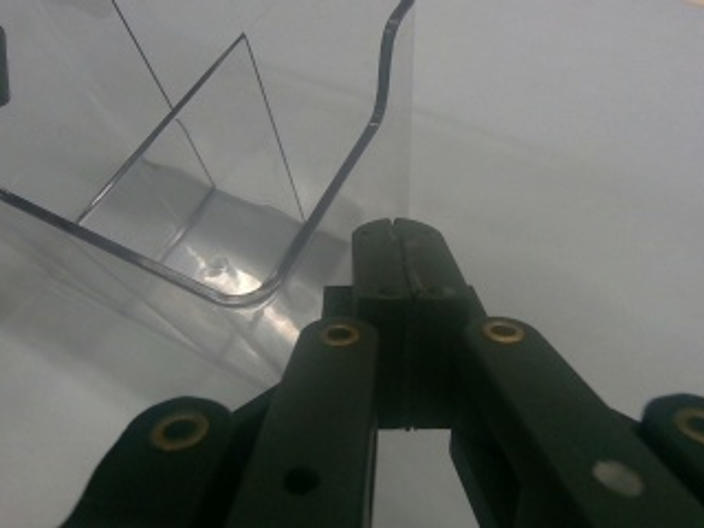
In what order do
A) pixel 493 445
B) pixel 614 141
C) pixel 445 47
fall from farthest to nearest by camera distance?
pixel 445 47
pixel 614 141
pixel 493 445

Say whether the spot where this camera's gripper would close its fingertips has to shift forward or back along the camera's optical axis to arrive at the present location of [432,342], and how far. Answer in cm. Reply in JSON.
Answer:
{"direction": "back", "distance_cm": 3.1}

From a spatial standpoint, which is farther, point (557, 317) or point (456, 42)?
point (456, 42)

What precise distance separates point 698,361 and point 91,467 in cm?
18.9

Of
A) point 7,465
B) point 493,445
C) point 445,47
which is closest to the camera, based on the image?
point 493,445

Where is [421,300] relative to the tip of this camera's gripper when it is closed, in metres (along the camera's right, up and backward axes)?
(0.001, 0.000, 0.032)

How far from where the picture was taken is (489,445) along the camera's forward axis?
68mm

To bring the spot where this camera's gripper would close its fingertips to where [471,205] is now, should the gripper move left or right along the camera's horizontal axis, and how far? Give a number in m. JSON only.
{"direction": "right", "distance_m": 0.035}

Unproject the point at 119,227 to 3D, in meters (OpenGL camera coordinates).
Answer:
(-0.091, 0.014, -0.189)

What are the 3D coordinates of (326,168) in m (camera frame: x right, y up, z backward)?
(-0.010, 0.039, -0.196)

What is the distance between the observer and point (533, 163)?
18.7 cm

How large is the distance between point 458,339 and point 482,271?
9.4cm

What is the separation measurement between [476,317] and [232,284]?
0.11 m

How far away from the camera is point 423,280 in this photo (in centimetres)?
8.6

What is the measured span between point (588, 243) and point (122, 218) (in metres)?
0.18

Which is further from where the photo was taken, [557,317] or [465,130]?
[465,130]

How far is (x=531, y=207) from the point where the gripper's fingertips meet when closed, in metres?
0.09

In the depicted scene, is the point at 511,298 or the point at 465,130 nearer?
the point at 511,298

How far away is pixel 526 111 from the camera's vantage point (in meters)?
0.20

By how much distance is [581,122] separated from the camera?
0.20m

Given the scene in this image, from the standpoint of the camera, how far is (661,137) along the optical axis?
188mm

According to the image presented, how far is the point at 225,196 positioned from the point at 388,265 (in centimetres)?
11.8

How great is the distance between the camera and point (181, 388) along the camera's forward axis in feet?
0.51

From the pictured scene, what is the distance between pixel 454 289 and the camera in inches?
3.25

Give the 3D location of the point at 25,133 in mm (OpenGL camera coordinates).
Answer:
(-115, 46, -168)

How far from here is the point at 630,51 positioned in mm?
212

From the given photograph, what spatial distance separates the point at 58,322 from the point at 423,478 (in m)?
0.14
